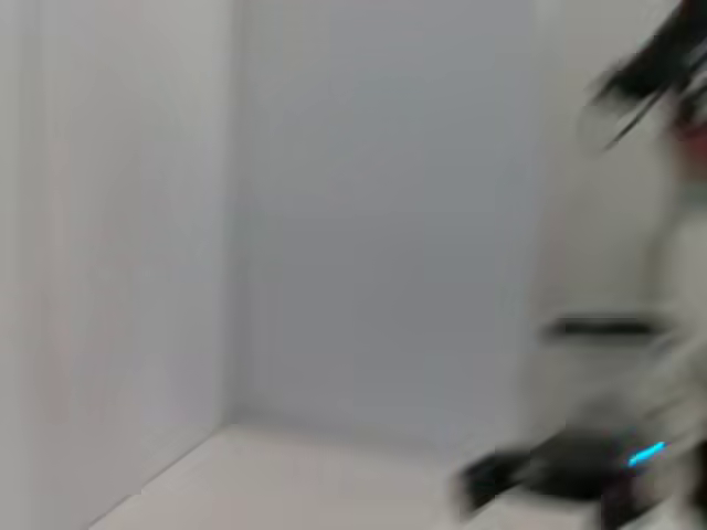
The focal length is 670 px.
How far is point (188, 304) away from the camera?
0.820 metres

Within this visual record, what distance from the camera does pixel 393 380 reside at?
0.912 m

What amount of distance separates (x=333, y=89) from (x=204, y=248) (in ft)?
0.895

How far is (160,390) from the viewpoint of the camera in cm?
76.8

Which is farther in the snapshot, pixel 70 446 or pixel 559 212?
pixel 559 212

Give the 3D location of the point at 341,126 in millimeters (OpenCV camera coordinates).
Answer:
(-6, -190, 903)

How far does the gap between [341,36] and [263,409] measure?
526 millimetres

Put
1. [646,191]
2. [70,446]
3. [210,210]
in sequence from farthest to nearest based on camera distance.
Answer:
[646,191] > [210,210] > [70,446]

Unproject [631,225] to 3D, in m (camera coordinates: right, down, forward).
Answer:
(0.552, -0.082, 1.314)

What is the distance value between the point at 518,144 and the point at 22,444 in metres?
0.637

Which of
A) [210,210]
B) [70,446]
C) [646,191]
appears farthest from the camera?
[646,191]

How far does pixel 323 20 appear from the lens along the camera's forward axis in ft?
2.947

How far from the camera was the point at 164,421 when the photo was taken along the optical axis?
775 millimetres

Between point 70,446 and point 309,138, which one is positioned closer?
point 70,446

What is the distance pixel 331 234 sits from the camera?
91.9 cm

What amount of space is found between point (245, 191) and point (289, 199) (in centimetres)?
6.5

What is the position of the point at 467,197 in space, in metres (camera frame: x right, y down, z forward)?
(0.157, -0.091, 0.867)

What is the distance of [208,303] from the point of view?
0.868 meters

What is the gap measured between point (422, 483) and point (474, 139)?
0.431 m

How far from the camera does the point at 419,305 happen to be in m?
0.894

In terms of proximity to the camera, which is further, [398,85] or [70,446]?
[398,85]

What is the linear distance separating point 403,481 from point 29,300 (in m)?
0.470

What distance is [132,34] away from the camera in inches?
26.66
